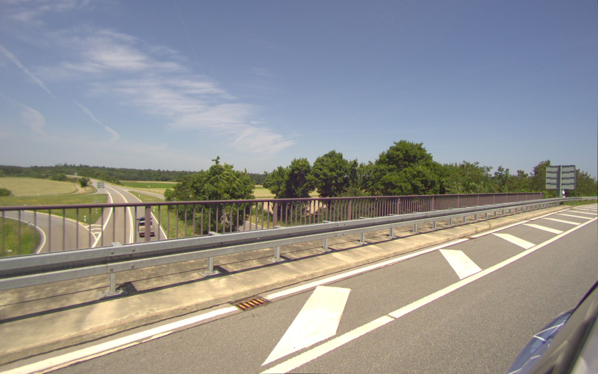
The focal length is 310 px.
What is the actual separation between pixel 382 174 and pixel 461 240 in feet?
125

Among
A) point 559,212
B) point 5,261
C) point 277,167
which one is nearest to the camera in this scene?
point 559,212

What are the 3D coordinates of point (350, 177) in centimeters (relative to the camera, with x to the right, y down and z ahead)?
(921, -94, 5159)

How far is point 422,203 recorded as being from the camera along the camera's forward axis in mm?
11370

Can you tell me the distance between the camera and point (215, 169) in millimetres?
36466

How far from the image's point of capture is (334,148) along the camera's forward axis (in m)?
52.6

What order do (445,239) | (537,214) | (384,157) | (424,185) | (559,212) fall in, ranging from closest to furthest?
(445,239), (537,214), (559,212), (424,185), (384,157)

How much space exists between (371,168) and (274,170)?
1952 centimetres

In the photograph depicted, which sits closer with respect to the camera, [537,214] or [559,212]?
[537,214]

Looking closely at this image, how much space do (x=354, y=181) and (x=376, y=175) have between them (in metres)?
5.78

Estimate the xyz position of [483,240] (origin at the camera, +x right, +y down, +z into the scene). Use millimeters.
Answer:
(5265, 1522, 8627)

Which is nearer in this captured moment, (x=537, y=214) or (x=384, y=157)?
(x=537, y=214)

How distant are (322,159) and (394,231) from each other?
140 ft

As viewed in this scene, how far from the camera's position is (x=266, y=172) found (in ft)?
206

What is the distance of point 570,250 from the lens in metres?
7.32

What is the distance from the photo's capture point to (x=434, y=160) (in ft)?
141

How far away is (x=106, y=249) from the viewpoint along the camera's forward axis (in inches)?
1323

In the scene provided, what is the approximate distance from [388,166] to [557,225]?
30.1 metres

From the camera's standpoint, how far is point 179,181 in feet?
176

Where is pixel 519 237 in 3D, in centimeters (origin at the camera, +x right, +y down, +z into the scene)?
(661, 154, 909)

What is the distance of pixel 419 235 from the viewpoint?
8.77 m

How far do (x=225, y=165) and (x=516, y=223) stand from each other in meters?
30.6

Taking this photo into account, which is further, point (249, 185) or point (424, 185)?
point (424, 185)
